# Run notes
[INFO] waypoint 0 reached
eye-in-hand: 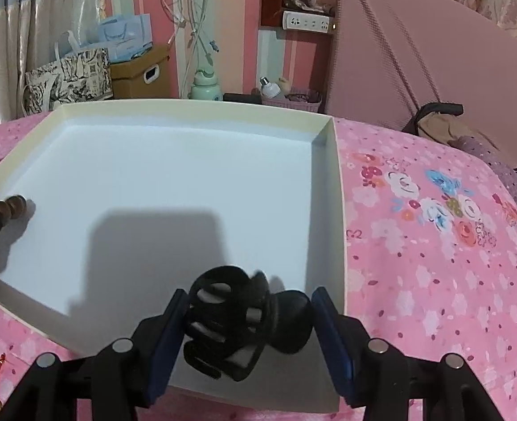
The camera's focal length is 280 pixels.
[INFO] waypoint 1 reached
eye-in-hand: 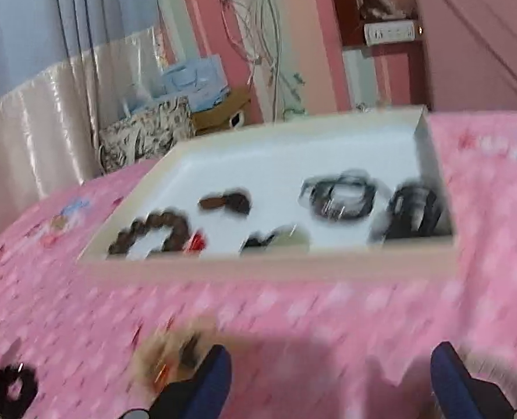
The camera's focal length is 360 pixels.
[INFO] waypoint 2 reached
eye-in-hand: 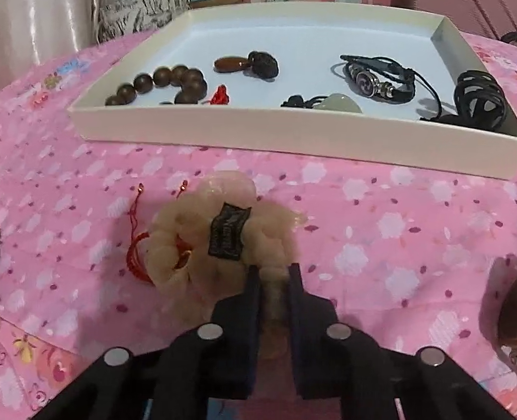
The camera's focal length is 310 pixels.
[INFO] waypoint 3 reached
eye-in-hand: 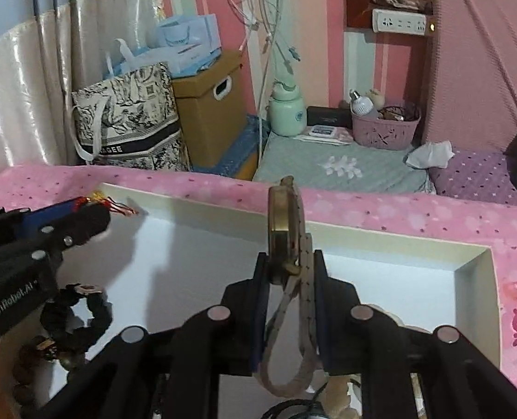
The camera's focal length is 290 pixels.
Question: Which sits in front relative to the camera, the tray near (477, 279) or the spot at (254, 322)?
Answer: The spot at (254, 322).

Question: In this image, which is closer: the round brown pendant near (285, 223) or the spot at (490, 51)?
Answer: The round brown pendant near (285, 223).

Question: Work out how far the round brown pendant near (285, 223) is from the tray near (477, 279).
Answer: 15cm.

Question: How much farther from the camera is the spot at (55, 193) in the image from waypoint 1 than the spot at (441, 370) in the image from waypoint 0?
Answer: 58cm.

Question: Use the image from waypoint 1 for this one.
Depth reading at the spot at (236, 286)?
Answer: 27cm.

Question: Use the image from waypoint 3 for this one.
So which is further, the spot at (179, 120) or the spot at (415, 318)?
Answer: The spot at (179, 120).

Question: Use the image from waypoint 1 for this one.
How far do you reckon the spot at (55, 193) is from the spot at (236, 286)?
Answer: 54cm.

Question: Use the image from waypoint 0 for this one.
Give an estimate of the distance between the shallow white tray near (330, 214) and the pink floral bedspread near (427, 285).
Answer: 9cm.

